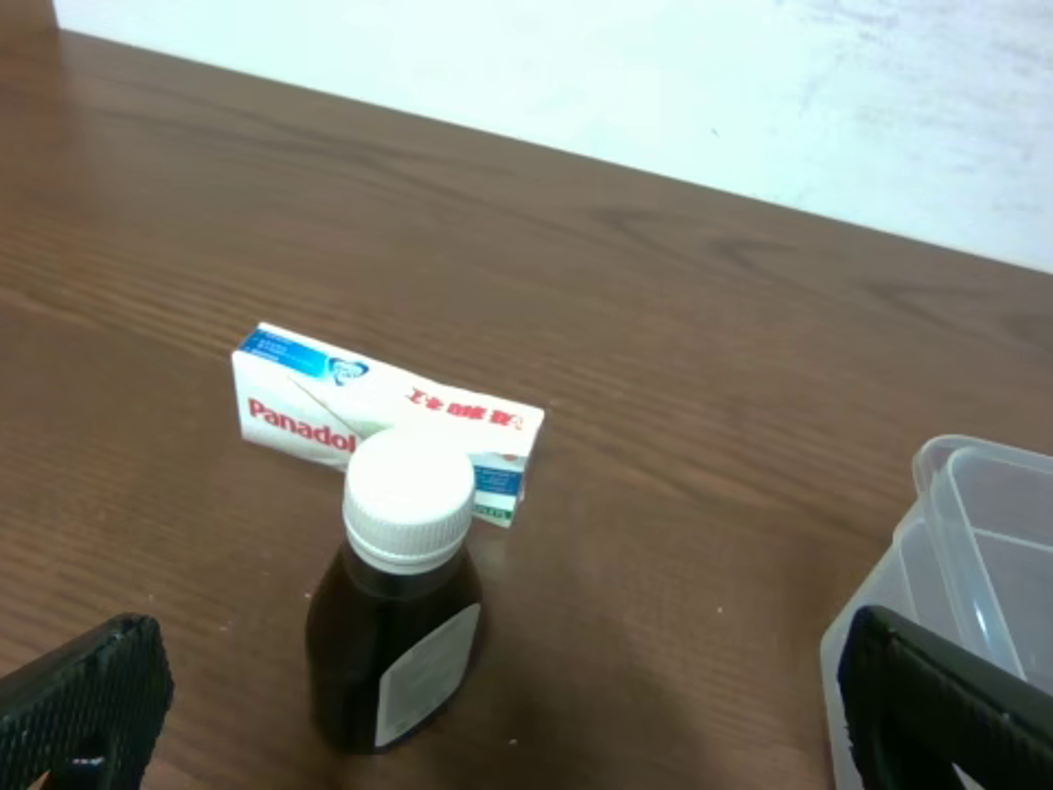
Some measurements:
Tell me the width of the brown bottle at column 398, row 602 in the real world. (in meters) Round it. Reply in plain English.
The true width of the brown bottle at column 398, row 602 is 0.04 meters.
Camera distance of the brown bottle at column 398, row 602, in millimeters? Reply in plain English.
The brown bottle at column 398, row 602 appears at a camera distance of 171 millimeters.
